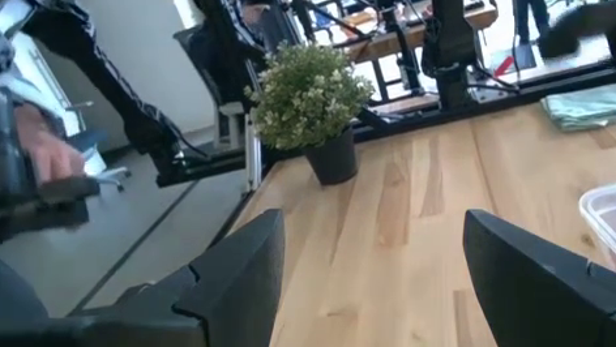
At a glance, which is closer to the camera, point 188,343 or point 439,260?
point 188,343

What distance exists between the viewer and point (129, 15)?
4210 mm

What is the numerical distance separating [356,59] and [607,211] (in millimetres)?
1537

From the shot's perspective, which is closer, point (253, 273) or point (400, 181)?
point (253, 273)

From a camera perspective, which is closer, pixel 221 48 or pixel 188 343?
pixel 188 343

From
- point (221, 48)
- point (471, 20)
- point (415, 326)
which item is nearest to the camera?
point (415, 326)

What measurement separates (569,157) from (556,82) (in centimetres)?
23.6

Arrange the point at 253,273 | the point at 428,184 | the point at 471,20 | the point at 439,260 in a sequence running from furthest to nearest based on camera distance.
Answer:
the point at 471,20 > the point at 428,184 > the point at 439,260 > the point at 253,273

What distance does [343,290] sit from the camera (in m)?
0.440

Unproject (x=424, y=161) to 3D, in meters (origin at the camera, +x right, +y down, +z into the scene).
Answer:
(0.179, -0.019, 0.632)

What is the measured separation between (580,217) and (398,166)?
11.13 inches

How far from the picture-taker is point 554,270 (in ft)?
0.227

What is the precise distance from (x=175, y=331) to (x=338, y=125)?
0.545 m

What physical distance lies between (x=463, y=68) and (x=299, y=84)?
0.306 m

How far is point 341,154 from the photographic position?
64.3 centimetres

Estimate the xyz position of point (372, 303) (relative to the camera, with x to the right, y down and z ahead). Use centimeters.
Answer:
(6.3, 12.4, 40.7)

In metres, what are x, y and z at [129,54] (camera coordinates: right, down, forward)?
(-1.787, -1.211, 4.391)

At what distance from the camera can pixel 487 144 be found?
60.9cm

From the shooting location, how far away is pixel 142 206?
137.54 inches

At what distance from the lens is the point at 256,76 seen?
2.543 feet

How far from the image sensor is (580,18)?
8.80 inches

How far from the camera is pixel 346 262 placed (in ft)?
1.570
